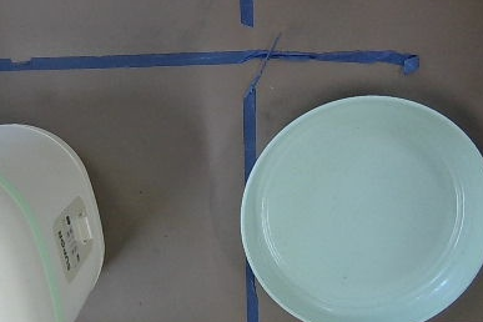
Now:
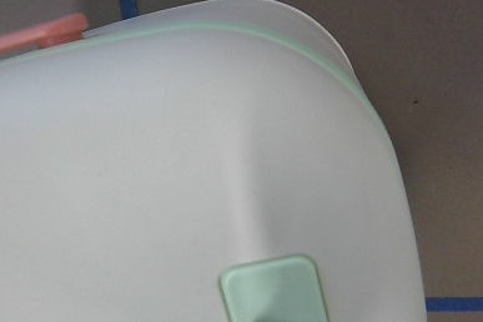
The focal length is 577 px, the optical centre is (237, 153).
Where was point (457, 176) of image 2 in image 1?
[170, 242]
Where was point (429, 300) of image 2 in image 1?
out of view
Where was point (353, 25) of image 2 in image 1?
[98, 142]
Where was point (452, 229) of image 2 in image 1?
[171, 278]
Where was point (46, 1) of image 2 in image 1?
out of view
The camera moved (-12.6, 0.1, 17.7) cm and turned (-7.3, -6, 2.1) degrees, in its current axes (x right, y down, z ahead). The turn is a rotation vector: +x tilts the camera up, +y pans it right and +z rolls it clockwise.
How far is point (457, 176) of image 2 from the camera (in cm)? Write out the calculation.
Same point in image 1: (170, 242)
Lens distortion: small
Without the rotation = (170, 242) rotated by (7.3, 6, -2.1) degrees = (233, 169)
Shift in x = 233 − 457 = -224 px
Pixels from centre = 233 − 237 = -4 px
Depth = (focal length × move right − pixels from centre × move ahead) ÷ shift = (577 × (-12.6) − (-4) × 17.7) ÷ (-224) = (-7270.2 − (-70.8)) ÷ (-224) = -7199.4 ÷ (-224) = 32.1 cm
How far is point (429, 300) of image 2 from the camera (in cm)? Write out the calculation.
Same point in image 1: out of view, so can't triangulate
Depth ≈ 35.4 cm
